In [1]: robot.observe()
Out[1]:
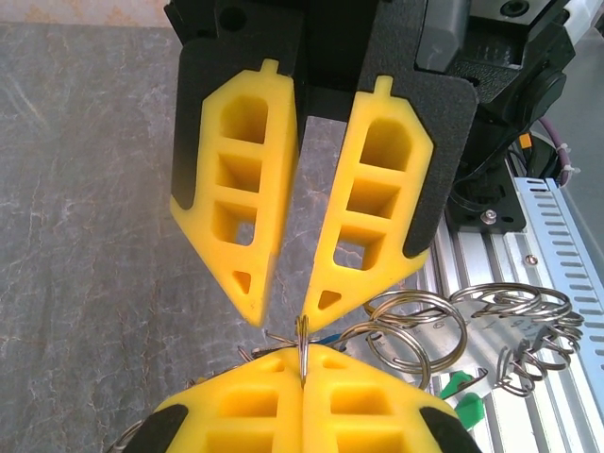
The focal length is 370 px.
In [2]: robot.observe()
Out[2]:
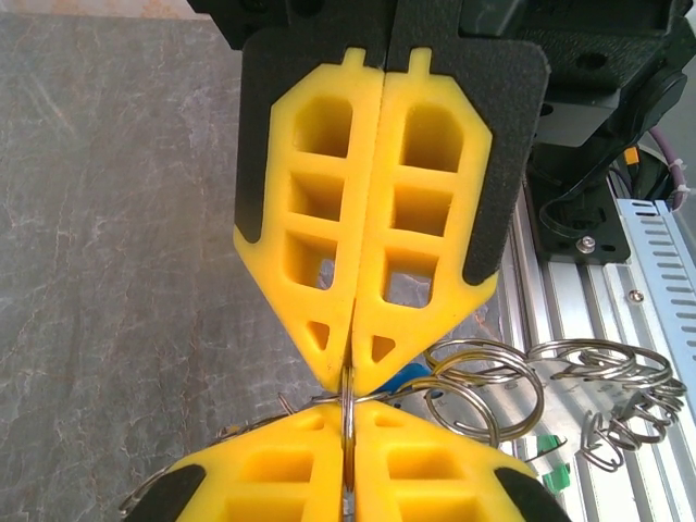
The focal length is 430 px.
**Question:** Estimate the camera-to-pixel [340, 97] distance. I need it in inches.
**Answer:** about 2.9 in

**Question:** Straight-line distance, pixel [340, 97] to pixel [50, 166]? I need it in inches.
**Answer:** about 17.3 in

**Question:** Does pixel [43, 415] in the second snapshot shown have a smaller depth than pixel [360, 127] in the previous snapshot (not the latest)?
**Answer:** nope

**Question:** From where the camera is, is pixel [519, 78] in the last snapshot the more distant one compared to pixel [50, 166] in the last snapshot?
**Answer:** nope

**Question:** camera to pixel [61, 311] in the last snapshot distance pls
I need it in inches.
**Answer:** about 12.5 in

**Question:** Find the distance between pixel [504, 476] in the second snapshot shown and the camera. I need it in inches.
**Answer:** about 2.4 in

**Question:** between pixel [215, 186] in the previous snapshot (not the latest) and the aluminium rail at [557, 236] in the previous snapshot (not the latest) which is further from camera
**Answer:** the aluminium rail at [557, 236] in the previous snapshot (not the latest)

